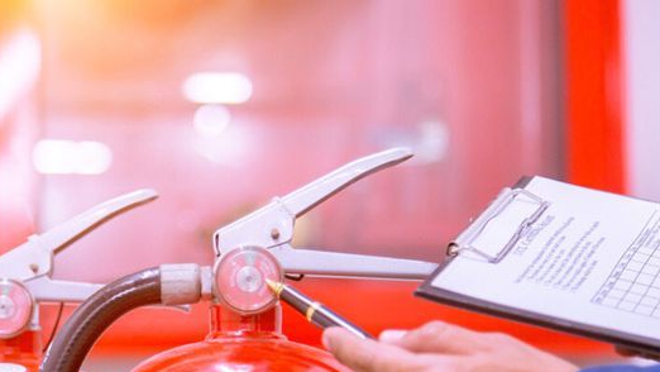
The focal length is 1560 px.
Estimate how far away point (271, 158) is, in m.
1.220
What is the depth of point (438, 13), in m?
1.236
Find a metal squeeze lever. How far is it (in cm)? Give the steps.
Location: (275, 247)
Opposite edges: (214, 275), (411, 156)
Apparent span = sqrt((411 - 214)**2 + (275 - 156)**2) = 230 px
Real span ~ 13.8 cm
Distance from the camera = focal length * real span / apparent span = 1560 * 13.8 / 230 = 93.6 cm
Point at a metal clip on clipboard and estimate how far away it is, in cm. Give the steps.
Location: (492, 217)
Opposite edges: (448, 256), (539, 196)
Apparent span = sqrt((539 - 448)**2 + (256 - 196)**2) = 109 px
Real span ~ 6.1 cm
Distance from the camera = focal length * real span / apparent span = 1560 * 6.1 / 109 = 87.3 cm
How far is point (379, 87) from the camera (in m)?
1.224
